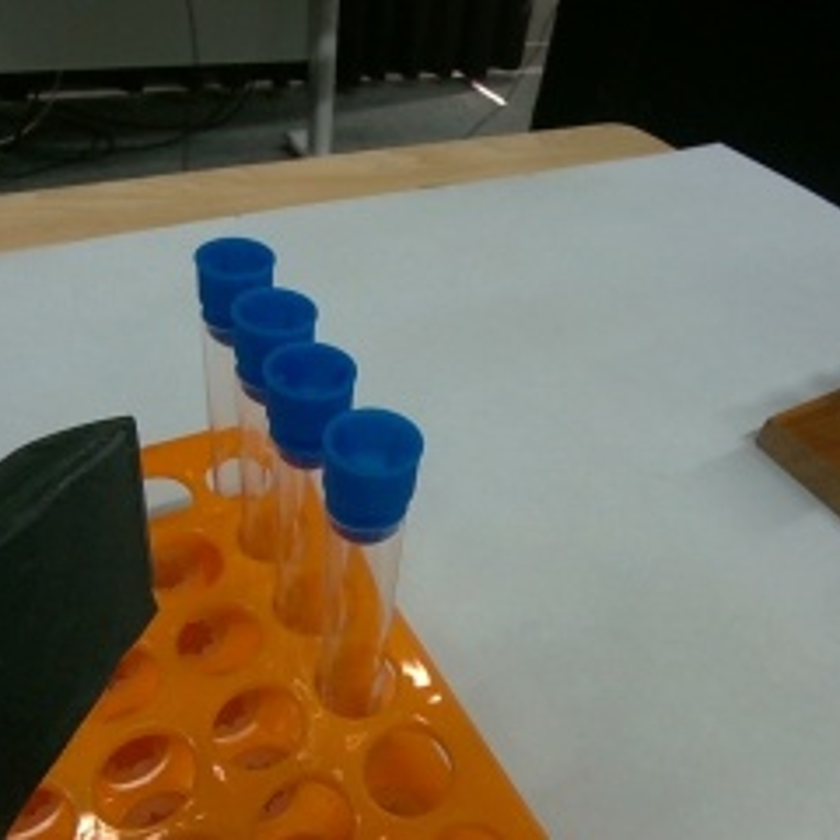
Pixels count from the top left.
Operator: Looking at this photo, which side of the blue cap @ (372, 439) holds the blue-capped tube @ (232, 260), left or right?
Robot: left
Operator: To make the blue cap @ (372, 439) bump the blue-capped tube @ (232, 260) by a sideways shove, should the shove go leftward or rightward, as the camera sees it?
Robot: leftward
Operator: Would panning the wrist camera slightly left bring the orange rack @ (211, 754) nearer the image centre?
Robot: yes
